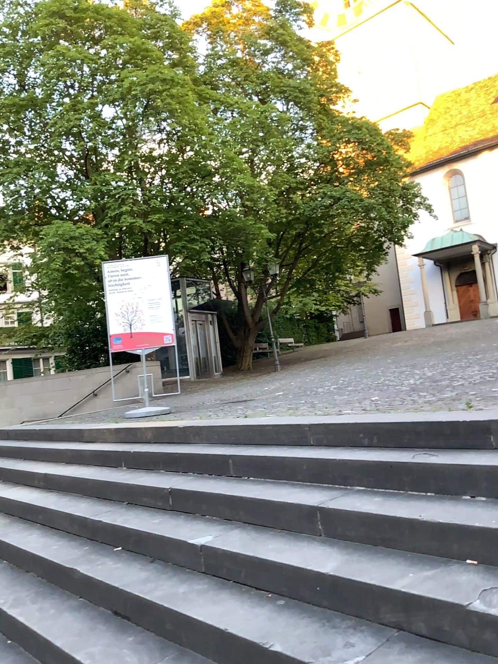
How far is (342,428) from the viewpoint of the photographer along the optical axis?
3385mm

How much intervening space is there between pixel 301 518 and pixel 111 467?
2.49 meters

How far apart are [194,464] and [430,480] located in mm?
1965

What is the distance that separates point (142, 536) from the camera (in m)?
3.23

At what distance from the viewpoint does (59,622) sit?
2.78m

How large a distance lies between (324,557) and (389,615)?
1.35 ft

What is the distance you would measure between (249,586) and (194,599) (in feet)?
0.82

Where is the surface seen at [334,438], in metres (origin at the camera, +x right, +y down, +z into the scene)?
(0.54, 0.70, 3.41)

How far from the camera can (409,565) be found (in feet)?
6.95

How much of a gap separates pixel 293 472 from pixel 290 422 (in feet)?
1.94

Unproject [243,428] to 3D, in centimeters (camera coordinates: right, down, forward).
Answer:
(-3, 78, 417)

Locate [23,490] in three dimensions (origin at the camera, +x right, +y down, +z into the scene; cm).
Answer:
(-191, 141, 470)

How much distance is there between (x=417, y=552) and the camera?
2225mm

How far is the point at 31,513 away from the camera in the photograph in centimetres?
434

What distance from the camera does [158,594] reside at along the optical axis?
259 centimetres

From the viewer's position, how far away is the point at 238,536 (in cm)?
279

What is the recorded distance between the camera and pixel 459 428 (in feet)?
9.05
